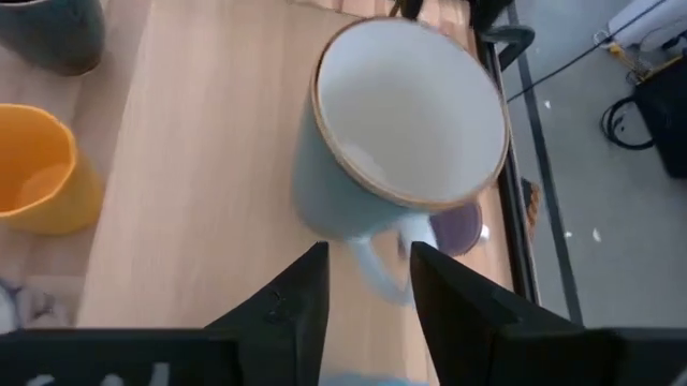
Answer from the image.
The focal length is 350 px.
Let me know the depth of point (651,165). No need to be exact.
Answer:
Roughly 75 in.
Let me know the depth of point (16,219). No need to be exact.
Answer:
Roughly 10 in.
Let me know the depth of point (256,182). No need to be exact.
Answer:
Roughly 10 in.
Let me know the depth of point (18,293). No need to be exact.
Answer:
Roughly 9 in.
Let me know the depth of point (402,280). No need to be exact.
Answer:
Roughly 10 in.
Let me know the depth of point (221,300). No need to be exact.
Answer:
Roughly 8 in.
